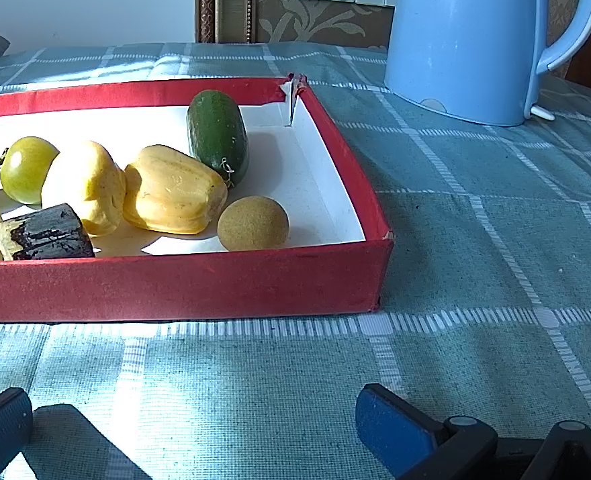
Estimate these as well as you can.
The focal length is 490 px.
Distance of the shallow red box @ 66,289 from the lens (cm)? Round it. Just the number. 16
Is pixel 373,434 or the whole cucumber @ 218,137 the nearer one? pixel 373,434
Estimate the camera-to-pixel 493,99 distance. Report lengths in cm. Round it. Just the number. 42
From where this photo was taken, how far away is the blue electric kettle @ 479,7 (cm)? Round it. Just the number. 39
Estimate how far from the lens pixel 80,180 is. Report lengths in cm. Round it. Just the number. 20
